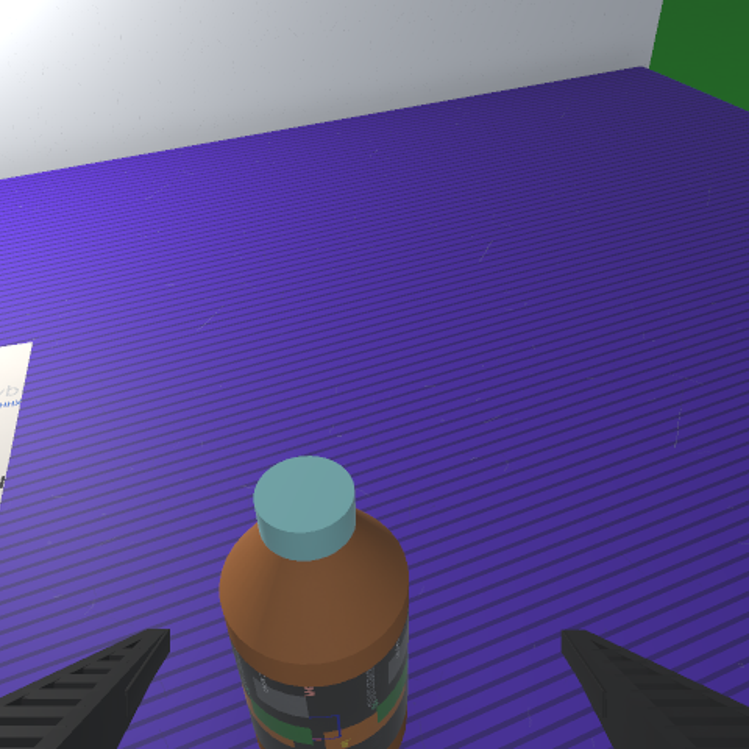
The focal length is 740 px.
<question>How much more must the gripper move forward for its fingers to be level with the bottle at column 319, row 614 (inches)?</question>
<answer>about 2.5 in</answer>
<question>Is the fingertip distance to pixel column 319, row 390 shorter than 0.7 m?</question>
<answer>yes</answer>
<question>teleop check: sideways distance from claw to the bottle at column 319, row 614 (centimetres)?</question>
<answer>1.4 cm to the left</answer>
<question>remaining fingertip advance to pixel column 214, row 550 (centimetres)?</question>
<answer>about 21.3 cm</answer>
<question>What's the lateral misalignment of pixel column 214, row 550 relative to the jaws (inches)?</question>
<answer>3.0 in to the left</answer>
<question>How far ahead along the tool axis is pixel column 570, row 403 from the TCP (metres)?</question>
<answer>about 0.293 m</answer>
